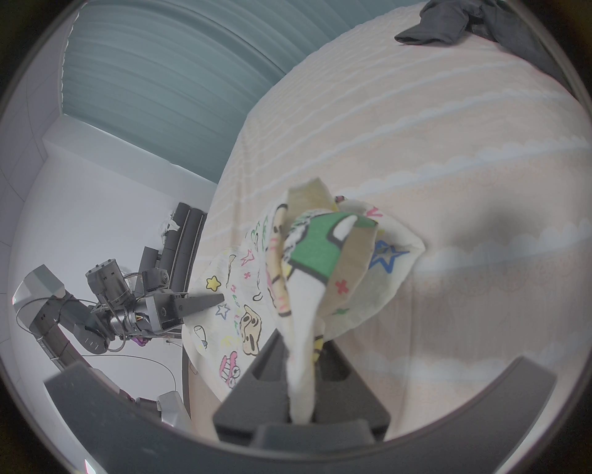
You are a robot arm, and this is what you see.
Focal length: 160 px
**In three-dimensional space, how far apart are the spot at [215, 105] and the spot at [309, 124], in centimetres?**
About 145.3 cm.

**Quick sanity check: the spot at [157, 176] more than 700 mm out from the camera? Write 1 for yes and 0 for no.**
1

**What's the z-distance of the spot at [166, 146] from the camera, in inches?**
About 55.5 in.

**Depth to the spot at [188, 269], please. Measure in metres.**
About 1.589 m.

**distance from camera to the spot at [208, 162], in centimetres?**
About 174.7 cm.

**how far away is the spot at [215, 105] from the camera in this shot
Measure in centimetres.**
About 107.8 cm.

